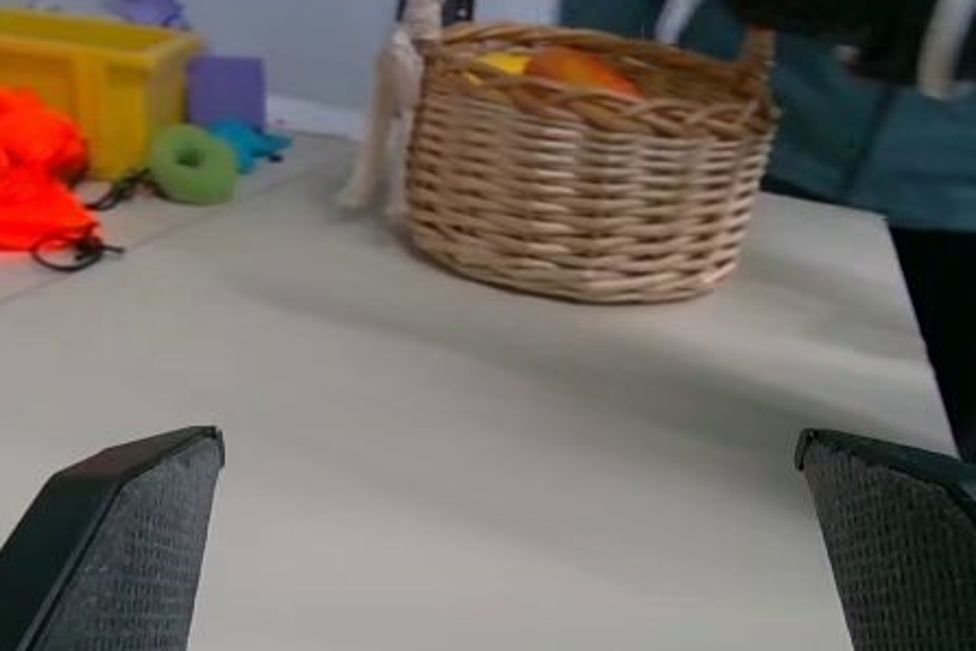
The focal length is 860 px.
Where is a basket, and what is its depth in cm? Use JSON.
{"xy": [588, 173], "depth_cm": 40.4}
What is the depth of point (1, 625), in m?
0.061
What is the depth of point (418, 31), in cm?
45.4
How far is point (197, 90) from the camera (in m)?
0.583
